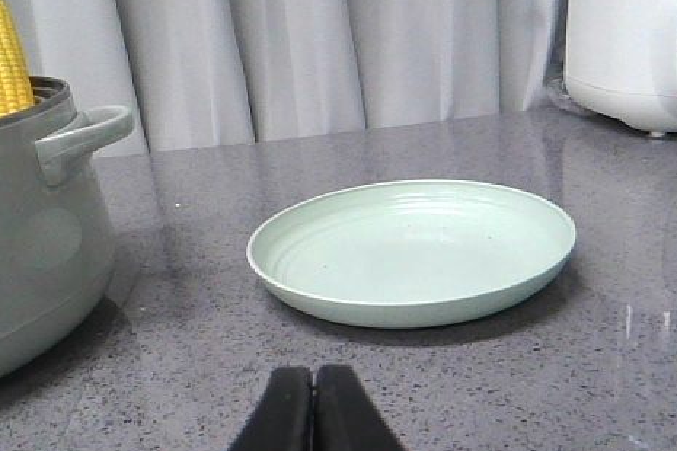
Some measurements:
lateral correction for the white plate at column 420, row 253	right
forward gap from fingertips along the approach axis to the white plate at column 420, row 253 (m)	0.33
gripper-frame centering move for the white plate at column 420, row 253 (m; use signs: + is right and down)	[0.07, 0.11]
